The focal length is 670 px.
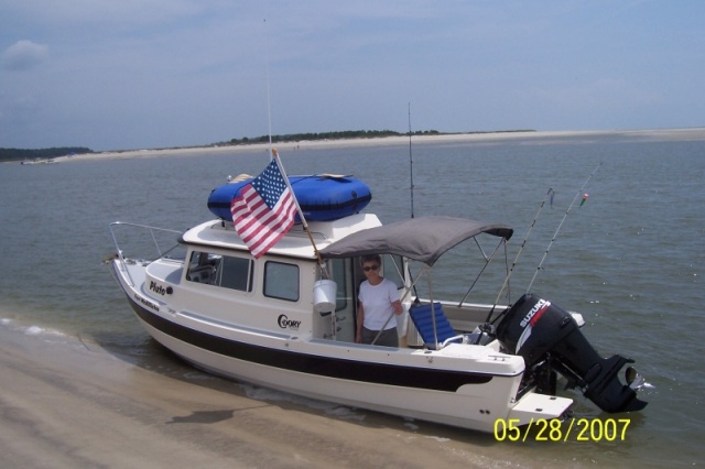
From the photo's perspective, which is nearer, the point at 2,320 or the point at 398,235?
the point at 398,235

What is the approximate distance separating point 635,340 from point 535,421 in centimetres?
432

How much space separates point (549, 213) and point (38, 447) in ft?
57.6

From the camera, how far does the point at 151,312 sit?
367 inches

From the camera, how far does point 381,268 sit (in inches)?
319

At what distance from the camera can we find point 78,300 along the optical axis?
14.1 meters

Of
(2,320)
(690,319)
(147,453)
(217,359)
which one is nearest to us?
(147,453)

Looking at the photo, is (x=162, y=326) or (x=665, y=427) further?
(x=162, y=326)

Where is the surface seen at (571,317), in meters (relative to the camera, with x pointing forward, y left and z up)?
(6.88, -2.23, -0.85)

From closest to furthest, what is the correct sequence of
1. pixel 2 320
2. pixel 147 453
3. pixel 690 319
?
pixel 147 453
pixel 690 319
pixel 2 320

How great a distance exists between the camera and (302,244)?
7789 mm

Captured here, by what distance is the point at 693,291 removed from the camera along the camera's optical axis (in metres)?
12.1

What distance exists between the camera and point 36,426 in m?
7.24

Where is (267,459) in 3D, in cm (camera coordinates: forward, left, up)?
(652, 83, -218)

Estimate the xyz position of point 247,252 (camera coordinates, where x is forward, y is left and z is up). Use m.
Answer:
(8.06, 1.26, -0.22)

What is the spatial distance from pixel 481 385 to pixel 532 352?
0.78 meters

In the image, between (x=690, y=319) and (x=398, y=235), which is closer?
(x=398, y=235)

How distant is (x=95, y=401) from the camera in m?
8.19

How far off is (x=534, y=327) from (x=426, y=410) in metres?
1.41

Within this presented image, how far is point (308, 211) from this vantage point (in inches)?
311

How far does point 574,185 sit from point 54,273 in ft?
68.2

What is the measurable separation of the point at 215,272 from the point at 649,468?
5.39m

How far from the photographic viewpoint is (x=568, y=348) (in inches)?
272
